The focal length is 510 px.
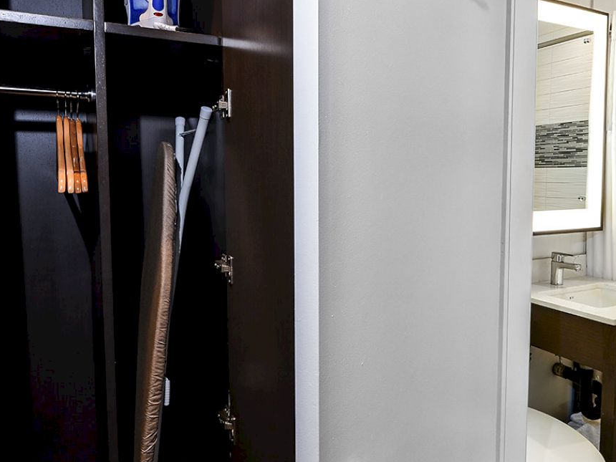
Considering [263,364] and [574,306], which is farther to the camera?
[574,306]

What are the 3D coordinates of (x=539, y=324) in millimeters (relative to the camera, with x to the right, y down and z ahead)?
(911, 366, 1954)

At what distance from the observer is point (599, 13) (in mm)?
2143

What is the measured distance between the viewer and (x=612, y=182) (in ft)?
7.22

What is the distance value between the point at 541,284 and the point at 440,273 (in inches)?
63.3

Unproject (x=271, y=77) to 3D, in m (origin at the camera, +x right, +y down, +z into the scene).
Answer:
(-0.07, -0.29, 0.97)

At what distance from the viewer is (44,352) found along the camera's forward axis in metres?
1.63

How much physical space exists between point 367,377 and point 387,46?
479mm

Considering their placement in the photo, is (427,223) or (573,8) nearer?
(427,223)

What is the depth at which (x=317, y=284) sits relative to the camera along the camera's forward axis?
2.21ft

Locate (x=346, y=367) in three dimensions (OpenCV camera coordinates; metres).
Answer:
(0.05, 0.19, 0.71)

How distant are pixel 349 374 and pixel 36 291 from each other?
124 cm

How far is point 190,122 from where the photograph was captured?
1.70 m

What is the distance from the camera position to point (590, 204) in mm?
2232

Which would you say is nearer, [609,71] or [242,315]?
[242,315]

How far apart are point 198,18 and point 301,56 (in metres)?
1.14

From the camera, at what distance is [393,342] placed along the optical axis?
772 millimetres

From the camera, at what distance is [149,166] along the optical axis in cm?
171

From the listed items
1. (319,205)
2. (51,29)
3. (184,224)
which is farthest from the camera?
(184,224)

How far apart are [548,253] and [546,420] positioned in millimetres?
755

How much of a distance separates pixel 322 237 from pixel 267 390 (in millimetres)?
508

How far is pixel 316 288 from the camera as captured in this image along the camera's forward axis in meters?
0.67

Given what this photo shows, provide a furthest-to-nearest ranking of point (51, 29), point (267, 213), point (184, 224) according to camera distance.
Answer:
point (184, 224) > point (51, 29) > point (267, 213)
